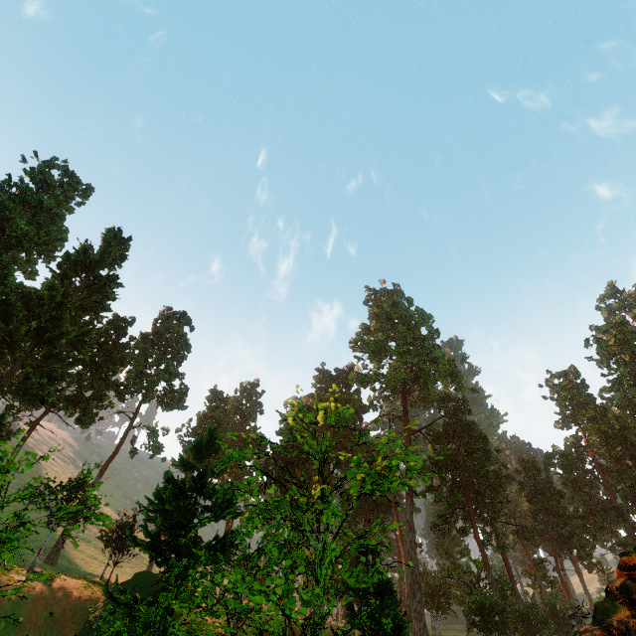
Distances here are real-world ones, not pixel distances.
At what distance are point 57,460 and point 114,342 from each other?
64801 mm

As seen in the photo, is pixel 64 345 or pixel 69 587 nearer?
pixel 69 587

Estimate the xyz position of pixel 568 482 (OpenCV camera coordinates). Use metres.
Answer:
(40.46, 26.52, 51.28)

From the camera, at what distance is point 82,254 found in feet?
114

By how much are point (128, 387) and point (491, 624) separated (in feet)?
139

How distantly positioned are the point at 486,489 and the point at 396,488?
41184 mm

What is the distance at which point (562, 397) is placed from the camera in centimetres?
5350

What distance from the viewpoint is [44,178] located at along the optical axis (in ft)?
132

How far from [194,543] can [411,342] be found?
3922cm

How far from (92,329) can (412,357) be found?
39.4m

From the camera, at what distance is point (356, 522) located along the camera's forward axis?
4722 centimetres

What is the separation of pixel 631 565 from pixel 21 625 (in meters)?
28.7

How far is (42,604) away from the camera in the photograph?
62.3ft

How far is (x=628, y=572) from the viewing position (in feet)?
33.0

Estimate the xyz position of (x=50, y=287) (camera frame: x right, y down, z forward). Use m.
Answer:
(-25.62, -2.90, 30.42)

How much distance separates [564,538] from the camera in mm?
43719

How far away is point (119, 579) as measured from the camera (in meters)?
34.0

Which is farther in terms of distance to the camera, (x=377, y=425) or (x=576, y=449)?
(x=377, y=425)

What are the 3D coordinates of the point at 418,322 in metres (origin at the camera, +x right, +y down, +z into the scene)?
(18.11, 0.80, 57.09)

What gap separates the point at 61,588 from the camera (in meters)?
20.9

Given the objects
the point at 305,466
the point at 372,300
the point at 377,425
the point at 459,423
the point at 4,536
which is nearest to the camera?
the point at 4,536

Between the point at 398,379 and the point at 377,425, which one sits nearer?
the point at 398,379

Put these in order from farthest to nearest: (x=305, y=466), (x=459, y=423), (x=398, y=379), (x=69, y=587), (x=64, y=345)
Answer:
(x=459, y=423) > (x=398, y=379) > (x=305, y=466) > (x=64, y=345) > (x=69, y=587)
